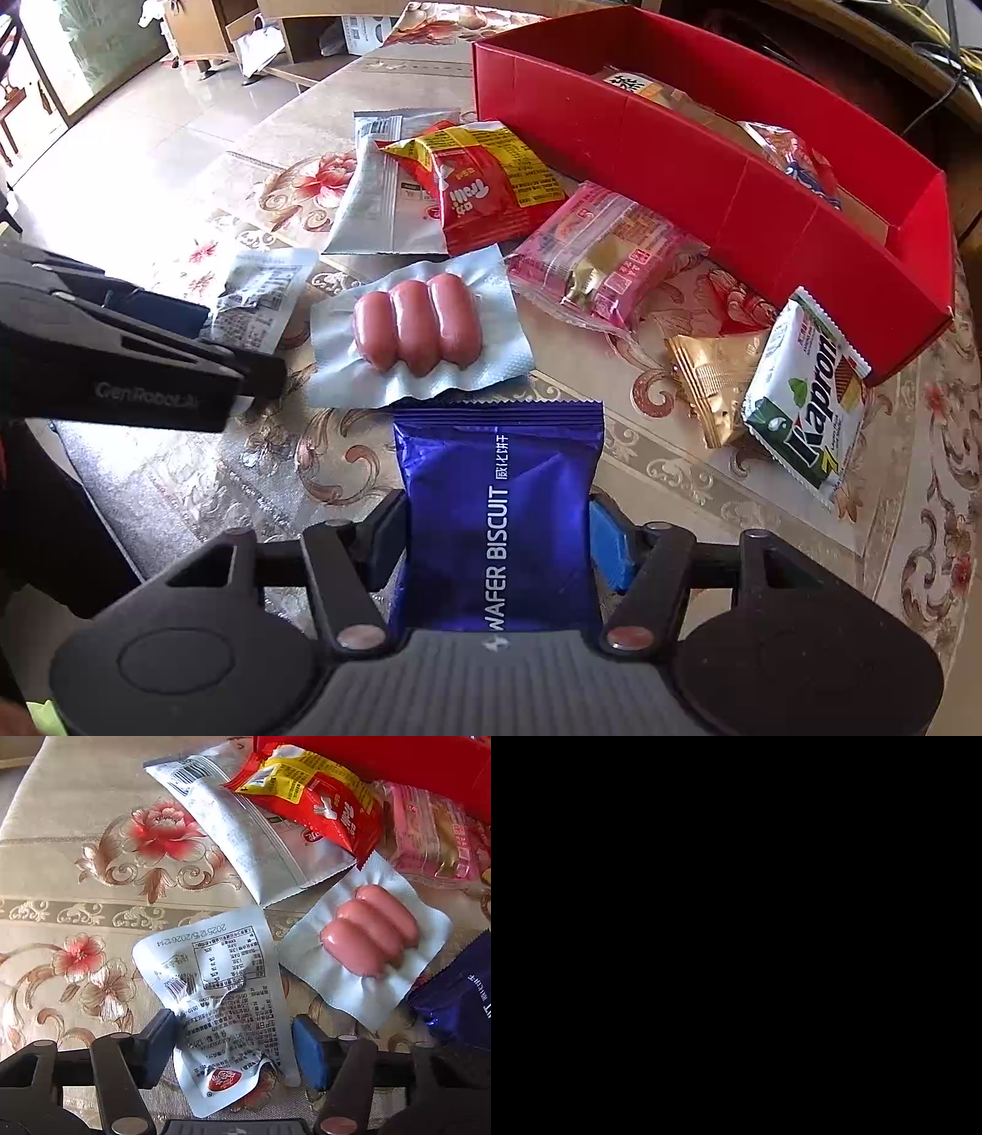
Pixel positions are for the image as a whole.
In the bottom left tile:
**Question:** Can you tell if the crinkled white snack pouch at 218,981 is more than 4 inches away from the camera?
**Answer:** yes

**Question:** Please tell me the depth of the floral cloth at 86,857 as seen from the camera. Answer in a sentence.
**Answer:** I'd say 7.8 inches.

**Question:** What's the distance from my viewpoint to the spot at 211,1052? Answer in a sentence.
**Answer:** The camera is 5.5 inches from the spot at 211,1052.

**Question:** Nearer to camera: the spot at 328,888, or the spot at 243,753? Answer in a sentence.
**Answer:** The nearer one is the spot at 328,888.

**Question:** Along the viewing direction, how far away is the spot at 344,793? Tell me briefly.
**Answer:** 7.5 inches from the camera.

**Question:** distance from camera to the spot at 366,843? Tell me briefly.
**Answer:** Somewhere near 7.6 inches.

